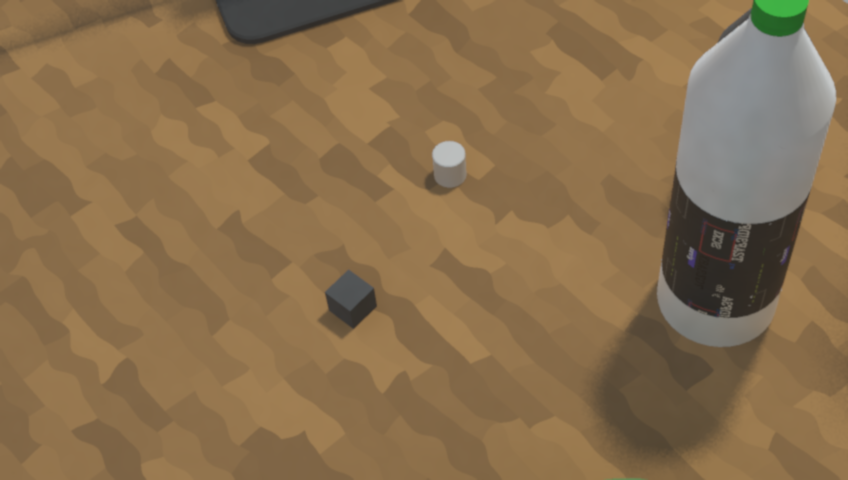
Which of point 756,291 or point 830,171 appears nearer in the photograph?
point 756,291

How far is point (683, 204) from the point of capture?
878 mm

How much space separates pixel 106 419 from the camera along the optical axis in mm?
976

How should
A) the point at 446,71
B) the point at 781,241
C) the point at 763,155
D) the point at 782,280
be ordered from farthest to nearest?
1. the point at 446,71
2. the point at 782,280
3. the point at 781,241
4. the point at 763,155

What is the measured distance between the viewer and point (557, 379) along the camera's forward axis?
97.1cm

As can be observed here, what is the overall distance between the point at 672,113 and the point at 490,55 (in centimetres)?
16.5

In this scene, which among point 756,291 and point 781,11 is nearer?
point 781,11

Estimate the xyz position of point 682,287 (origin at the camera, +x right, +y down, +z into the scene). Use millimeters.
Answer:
(182, 33, 942)

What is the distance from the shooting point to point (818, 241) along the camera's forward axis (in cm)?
102.6

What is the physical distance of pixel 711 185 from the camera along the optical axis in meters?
0.84

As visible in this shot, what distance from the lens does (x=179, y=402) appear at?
98.0 centimetres

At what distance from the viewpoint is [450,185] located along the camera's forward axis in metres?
1.07

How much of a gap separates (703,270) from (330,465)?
0.959ft

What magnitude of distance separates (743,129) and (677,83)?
13.59 inches

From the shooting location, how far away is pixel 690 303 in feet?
3.11

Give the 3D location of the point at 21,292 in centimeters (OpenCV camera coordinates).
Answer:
(-31.4, 4.1, 104.4)

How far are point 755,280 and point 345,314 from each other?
0.977 ft
